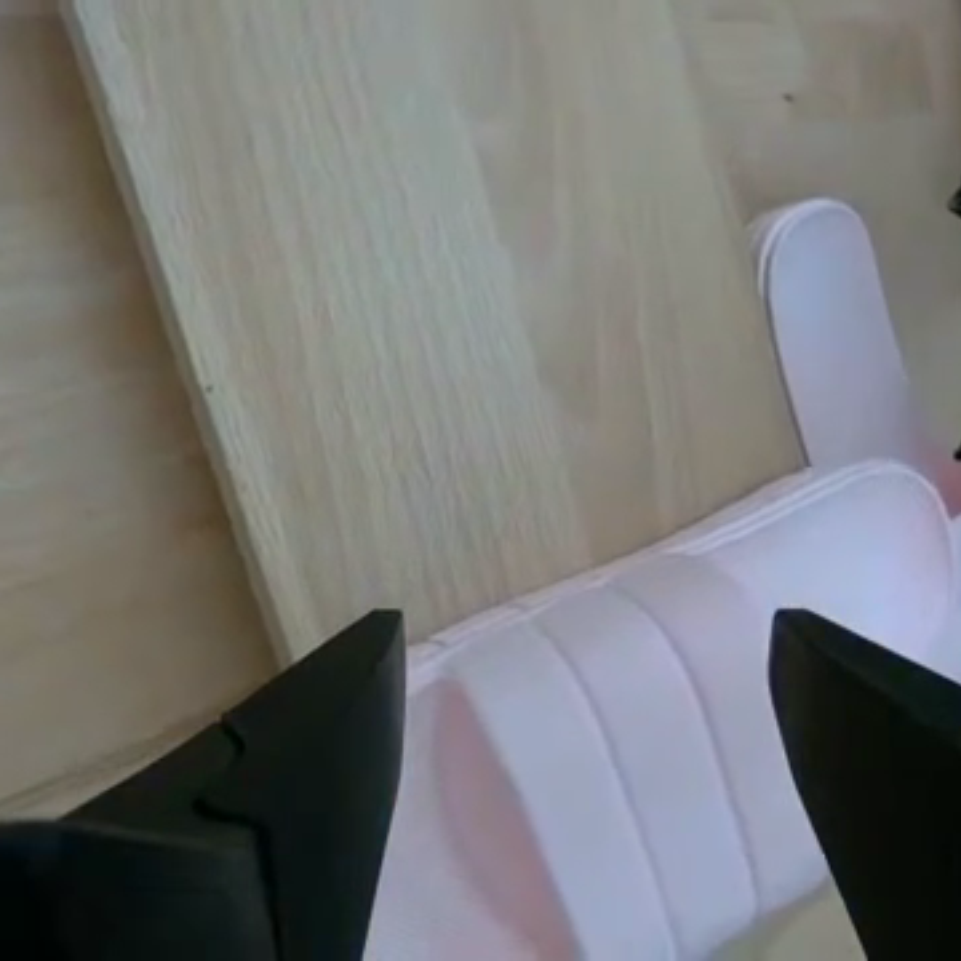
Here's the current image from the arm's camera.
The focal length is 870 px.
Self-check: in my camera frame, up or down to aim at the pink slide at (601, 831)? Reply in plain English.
Go down to aim at the pink slide at (601, 831).

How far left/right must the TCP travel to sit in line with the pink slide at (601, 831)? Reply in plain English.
It's 0.009 m to the right.

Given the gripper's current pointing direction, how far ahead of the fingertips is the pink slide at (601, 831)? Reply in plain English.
It's 0.053 m.

